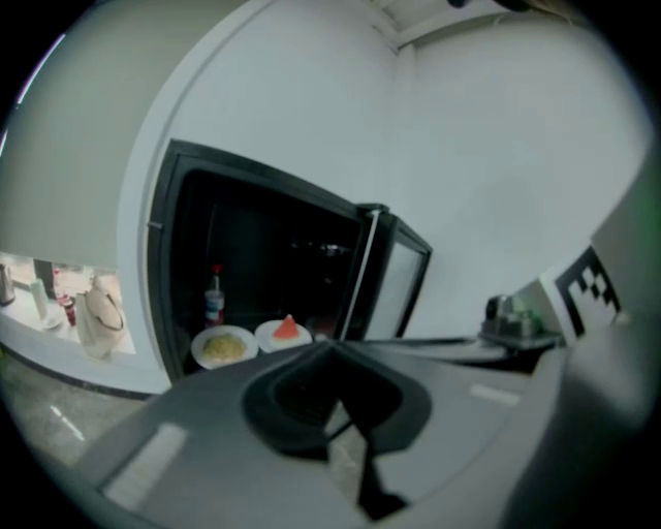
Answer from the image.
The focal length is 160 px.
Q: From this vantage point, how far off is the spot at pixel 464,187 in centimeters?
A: About 47.5cm
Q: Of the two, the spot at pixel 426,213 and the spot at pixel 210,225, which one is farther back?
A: The spot at pixel 426,213
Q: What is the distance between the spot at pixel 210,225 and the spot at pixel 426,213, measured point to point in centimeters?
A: About 79.1cm
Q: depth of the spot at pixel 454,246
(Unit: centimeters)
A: About 50.2cm
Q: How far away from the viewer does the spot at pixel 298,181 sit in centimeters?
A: About 22.0cm
